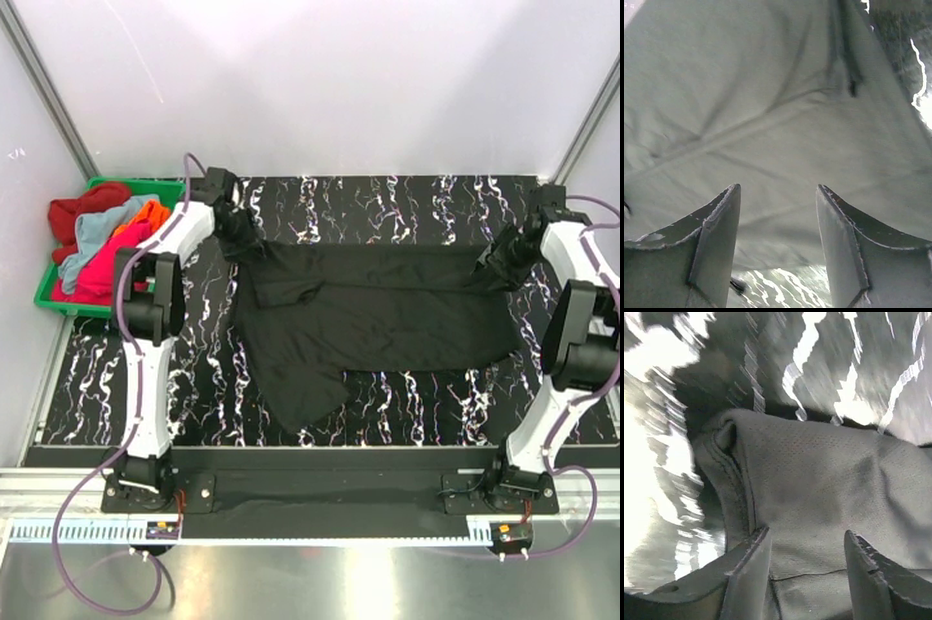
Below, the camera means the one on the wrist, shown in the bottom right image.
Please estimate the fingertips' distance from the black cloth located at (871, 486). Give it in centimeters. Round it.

Estimated at 4 cm.

